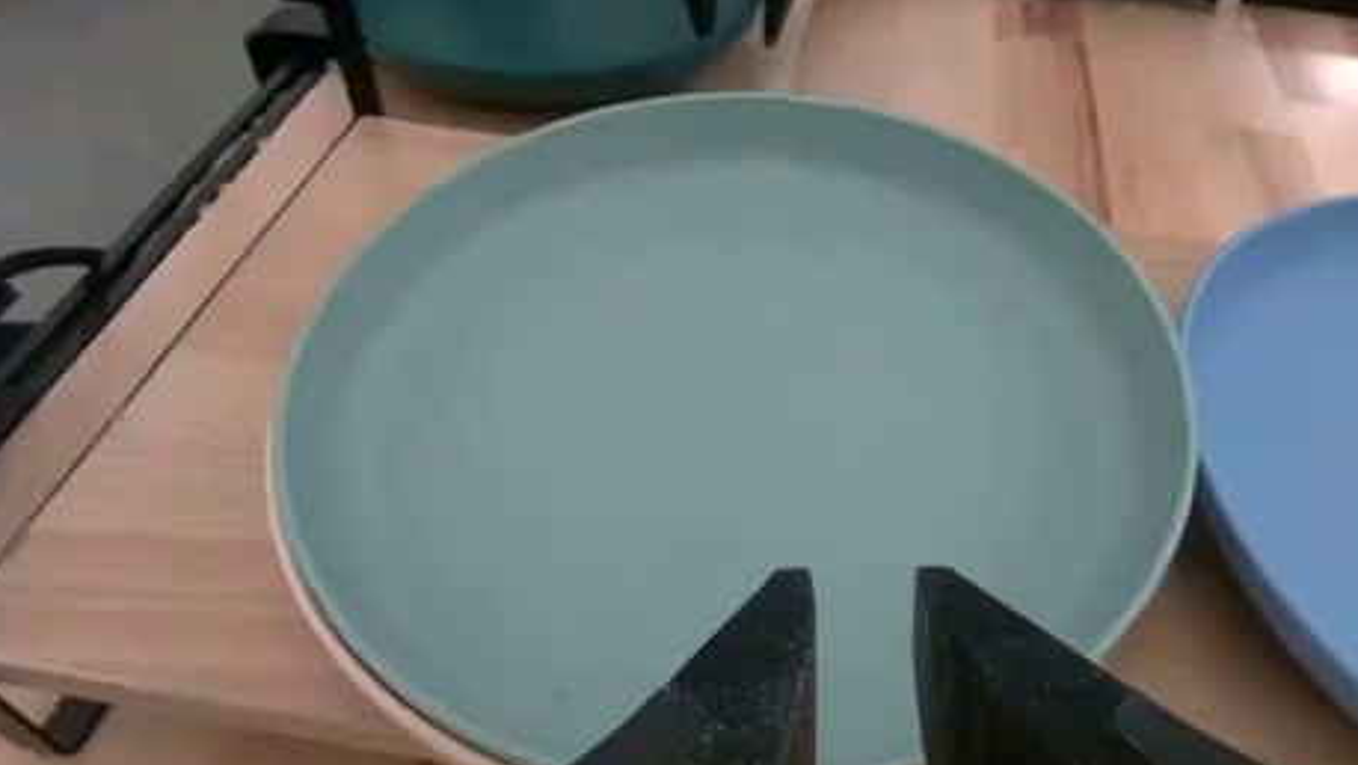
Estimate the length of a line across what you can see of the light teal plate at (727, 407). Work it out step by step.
True size ≈ 18.8 cm
Edges: (278, 416), (1189, 487)
Apparent size = √((1189 - 278)² + (487 - 416)²) = 914 px
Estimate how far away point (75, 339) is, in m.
0.296
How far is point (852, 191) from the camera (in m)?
0.271
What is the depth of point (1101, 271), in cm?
24.1
